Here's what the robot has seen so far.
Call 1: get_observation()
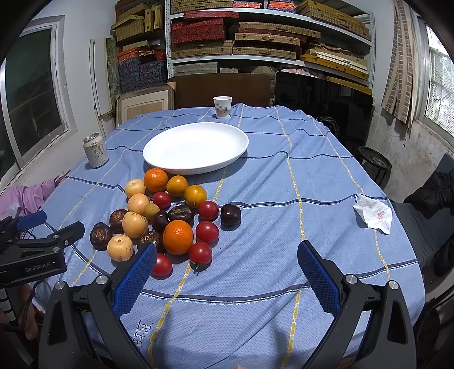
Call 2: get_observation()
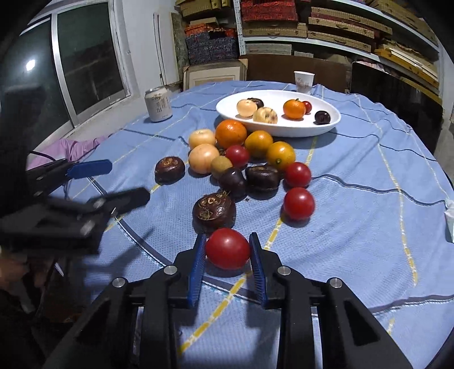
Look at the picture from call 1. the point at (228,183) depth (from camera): 33.6 cm
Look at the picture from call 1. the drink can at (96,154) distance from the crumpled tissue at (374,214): 66.6 cm
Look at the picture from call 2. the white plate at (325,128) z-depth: 23.0 cm
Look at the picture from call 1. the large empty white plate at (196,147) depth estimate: 43.5 cm
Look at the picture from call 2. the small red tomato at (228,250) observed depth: 10.6 cm
